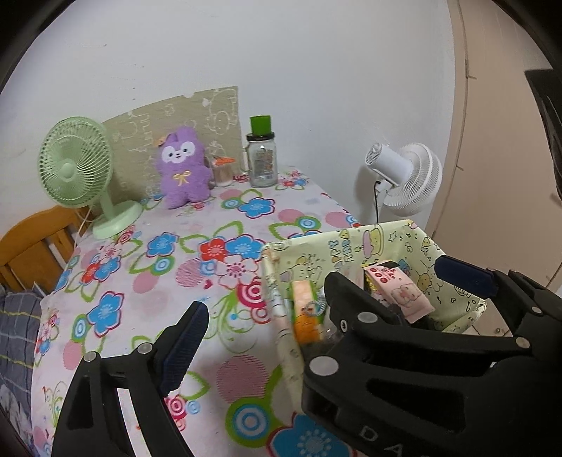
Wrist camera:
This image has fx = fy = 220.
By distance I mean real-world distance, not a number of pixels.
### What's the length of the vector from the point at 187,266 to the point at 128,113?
I get 0.500 meters.

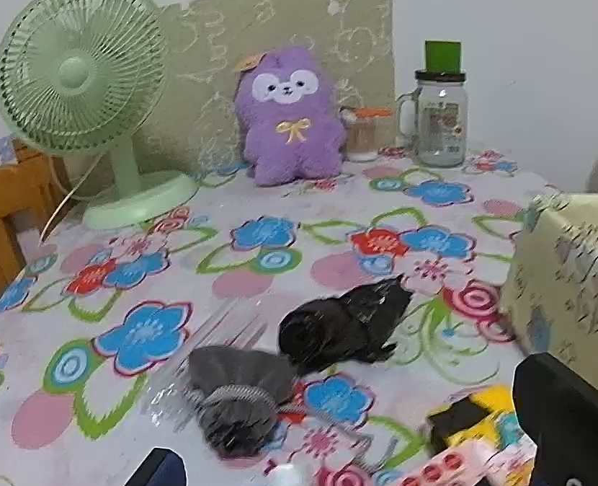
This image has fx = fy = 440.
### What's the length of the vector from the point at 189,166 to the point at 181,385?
I get 0.537 meters.

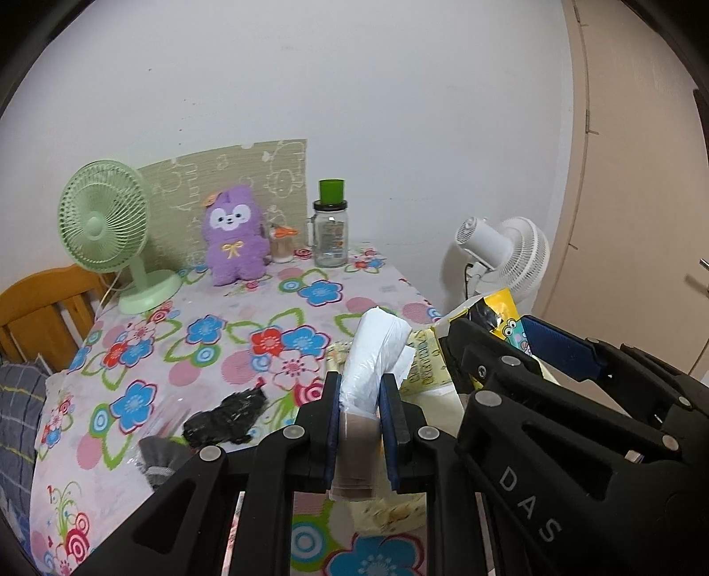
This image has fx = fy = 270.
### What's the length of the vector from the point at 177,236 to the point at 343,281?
I get 0.439 meters.

